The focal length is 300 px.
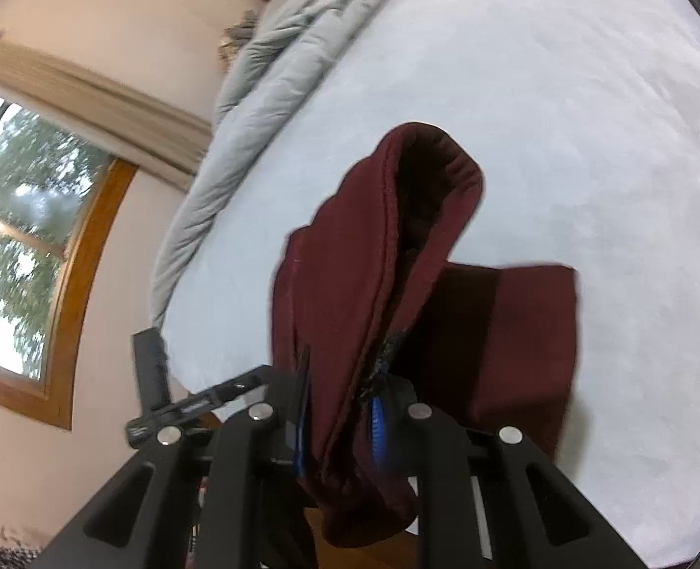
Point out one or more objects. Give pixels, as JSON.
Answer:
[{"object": "bed", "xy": [583, 107]}, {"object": "pants", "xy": [352, 264]}]

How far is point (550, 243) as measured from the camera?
0.227 metres

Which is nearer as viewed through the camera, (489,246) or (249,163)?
(489,246)

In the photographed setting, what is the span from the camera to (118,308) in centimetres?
110.5

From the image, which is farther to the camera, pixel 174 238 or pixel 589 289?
pixel 174 238

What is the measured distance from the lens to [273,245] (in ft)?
1.850

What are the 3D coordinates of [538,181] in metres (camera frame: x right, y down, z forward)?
(0.194, -0.105, 0.250)

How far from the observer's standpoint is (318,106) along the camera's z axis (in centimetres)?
67.4

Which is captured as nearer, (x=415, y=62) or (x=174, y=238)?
(x=415, y=62)

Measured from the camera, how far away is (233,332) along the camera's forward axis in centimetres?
55.5

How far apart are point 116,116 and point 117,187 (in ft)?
1.212

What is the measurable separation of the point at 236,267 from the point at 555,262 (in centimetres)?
59.9

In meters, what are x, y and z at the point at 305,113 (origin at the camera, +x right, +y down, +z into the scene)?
(-0.116, -0.458, 0.706)

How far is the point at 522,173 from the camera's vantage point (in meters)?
0.266

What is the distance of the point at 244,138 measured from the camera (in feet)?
2.402

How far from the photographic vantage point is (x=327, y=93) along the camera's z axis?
67.0cm

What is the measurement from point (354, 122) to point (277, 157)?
0.269m

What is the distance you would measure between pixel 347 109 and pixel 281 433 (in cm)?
65.9
